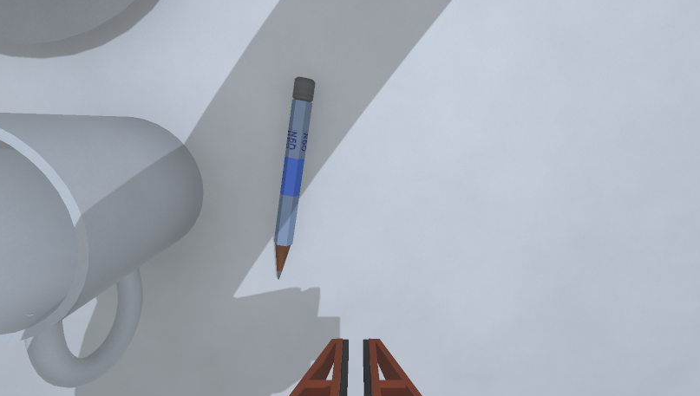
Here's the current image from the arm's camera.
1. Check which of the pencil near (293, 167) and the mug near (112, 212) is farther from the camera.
the pencil
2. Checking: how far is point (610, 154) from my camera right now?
about 0.165 m
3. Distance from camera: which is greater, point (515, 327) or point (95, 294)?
point (515, 327)
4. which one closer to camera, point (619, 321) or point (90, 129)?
point (90, 129)
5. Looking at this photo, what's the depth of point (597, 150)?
about 0.165 m
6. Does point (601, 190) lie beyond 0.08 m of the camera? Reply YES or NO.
YES
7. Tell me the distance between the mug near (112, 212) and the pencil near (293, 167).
about 0.073 m
